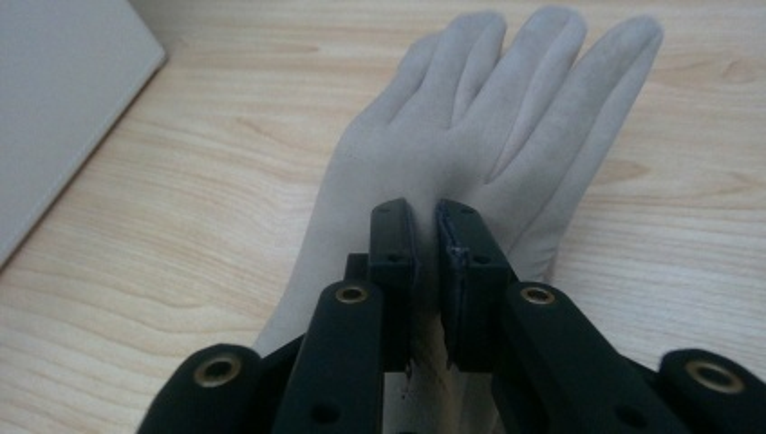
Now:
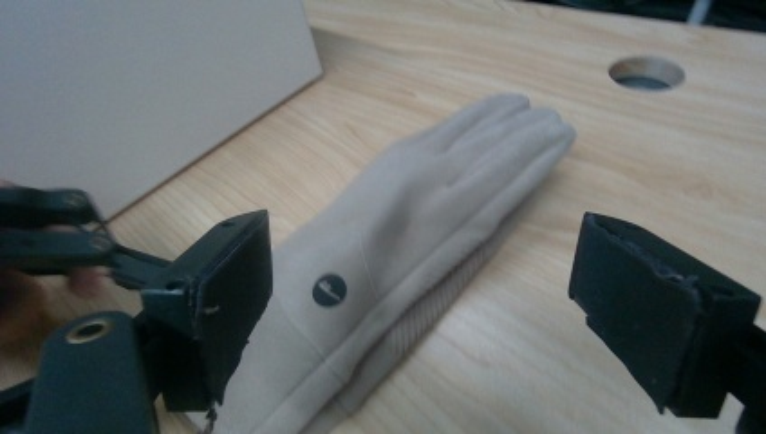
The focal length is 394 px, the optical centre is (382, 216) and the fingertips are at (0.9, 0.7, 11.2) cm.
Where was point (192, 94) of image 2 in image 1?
out of view
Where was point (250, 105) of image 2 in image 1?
[69, 137]
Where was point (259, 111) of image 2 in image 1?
[90, 140]
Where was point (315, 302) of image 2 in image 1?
out of view
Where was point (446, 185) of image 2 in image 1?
[483, 182]
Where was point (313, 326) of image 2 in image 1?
out of view
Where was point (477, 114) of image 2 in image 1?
[461, 48]
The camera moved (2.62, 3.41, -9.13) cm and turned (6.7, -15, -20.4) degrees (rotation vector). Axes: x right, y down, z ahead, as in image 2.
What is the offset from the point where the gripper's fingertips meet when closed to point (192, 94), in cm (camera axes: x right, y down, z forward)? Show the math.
Same point in image 1: out of view, so can't triangulate
Depth ≈ 28.6 cm
Right of the camera = (x − centre x) × depth ÷ focal length = (192 − 382) × 28.6 ÷ 394 = -13.8 cm
Down from the camera = (y − centre y) × depth ÷ focal length = (94 − 216) × 28.6 ÷ 394 = -8.9 cm
From the fingertips = (right, down, depth) − fingertips = (-13.8, -8.9, 28.6) − (0.9, 0.7, 11.2) = (-14.7, -9.6, 17.4) cm
If I closed now, would that point be between the fingertips? no
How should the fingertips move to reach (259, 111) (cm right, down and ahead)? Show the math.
Same point in image 1: (90, 140)
Lens distortion: small
With the camera's turn undone = (90, 140) rotated by (-6.7, 15, 20.4) degrees = (258, 127)
Parallax in y = 127 − 111 = 16 px
Pixels from centre = 127 − 216 = -89 px
Depth = (focal length × move down − pixels from centre × move ahead) ÷ parallax = (394 × 3.41 − (-89) × (-9.13)) ÷ 16 = (1343.54 − 812.57) ÷ 16 = 530.97 ÷ 16 = 33.2 cm
Right of the camera = (x − centre x) × depth ÷ focal length = (259 − 382) × 33.2 ÷ 394 = -10.4 cm
Down from the camera = (y − centre y) × depth ÷ focal length = (111 − 216) × 33.2 ÷ 394 = -8.8 cm
From the fingertips = (right, down, depth) − fingertips = (-10.4, -8.8, 33.2) − (0.9, 0.7, 11.2) = (-11.3, -9.5, 22.0) cm
If I closed now, would that point be between the fingertips? no
